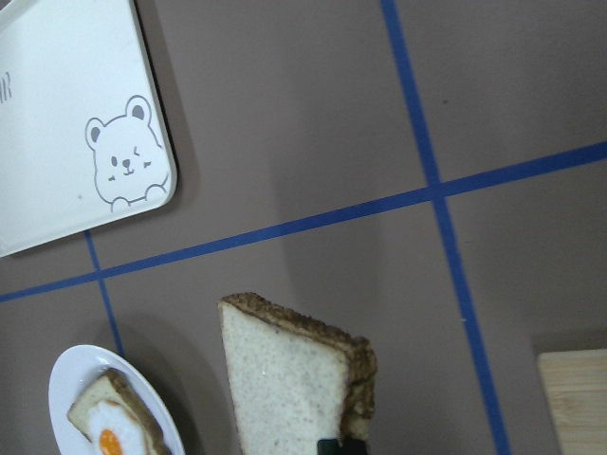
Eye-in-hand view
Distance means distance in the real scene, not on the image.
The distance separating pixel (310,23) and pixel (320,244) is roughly 17.2 cm.
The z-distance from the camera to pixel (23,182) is 55.6 cm.
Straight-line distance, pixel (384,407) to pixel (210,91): 30.8 cm.
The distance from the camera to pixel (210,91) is 39.0 cm.
